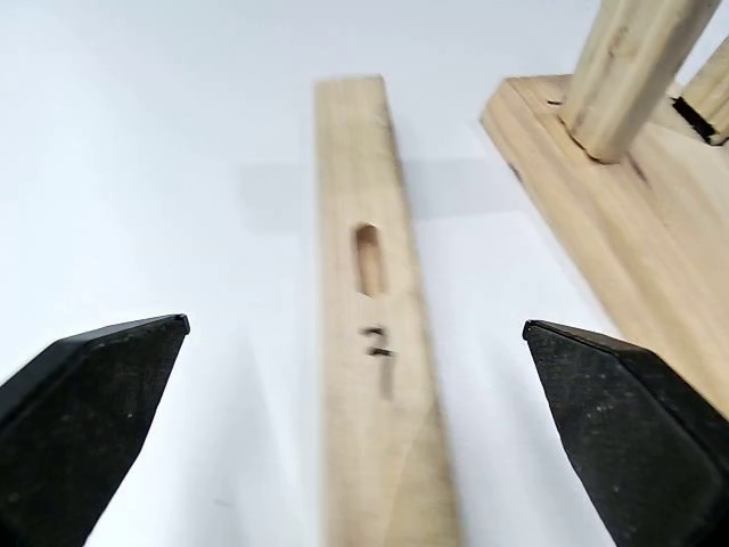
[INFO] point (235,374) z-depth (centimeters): 11.0
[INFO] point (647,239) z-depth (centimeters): 14.8
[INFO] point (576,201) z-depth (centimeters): 15.9
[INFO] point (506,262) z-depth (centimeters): 16.1
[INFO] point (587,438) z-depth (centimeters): 7.2
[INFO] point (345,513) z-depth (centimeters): 8.4
